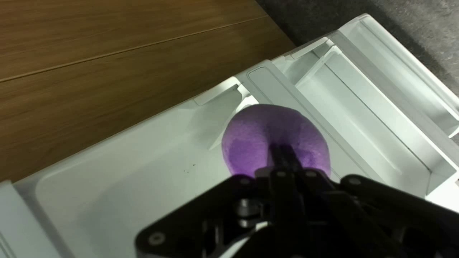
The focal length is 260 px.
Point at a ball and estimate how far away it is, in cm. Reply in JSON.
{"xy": [245, 151], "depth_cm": 17.2}
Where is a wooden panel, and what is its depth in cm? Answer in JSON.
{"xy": [125, 71], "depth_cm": 66.5}
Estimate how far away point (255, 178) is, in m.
0.13
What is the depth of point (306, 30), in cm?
123.5
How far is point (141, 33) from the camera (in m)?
0.77
